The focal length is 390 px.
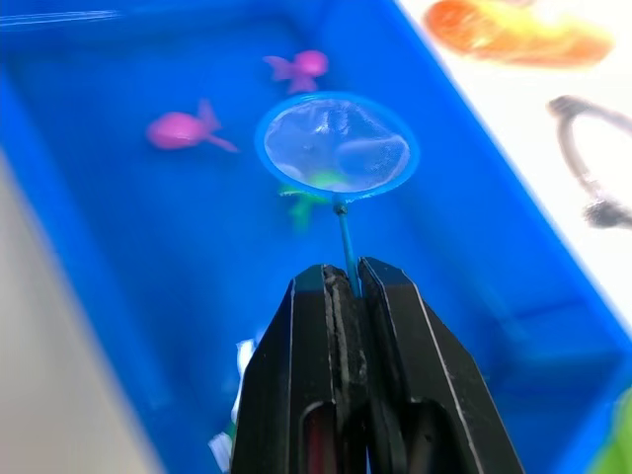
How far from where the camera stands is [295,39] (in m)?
0.247

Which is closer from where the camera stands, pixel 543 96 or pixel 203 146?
pixel 203 146

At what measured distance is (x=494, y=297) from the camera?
214mm

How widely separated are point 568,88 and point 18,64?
17.18 inches

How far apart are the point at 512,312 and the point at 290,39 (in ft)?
0.688

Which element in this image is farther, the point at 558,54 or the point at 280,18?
the point at 558,54

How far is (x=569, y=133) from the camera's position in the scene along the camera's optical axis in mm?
349

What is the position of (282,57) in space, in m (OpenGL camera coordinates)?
(-0.020, 0.110, -0.238)

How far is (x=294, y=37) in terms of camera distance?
24.7 cm

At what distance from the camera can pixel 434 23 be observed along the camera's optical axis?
0.331 meters

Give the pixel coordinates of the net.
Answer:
(336, 147)

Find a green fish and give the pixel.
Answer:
(301, 201)

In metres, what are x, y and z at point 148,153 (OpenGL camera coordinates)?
(-0.080, 0.040, -0.187)

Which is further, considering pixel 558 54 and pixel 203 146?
pixel 558 54

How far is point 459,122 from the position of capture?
8.01 inches

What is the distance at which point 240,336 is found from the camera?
0.556 ft

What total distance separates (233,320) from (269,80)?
0.140 metres

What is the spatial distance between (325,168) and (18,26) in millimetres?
153

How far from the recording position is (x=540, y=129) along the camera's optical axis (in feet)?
1.111
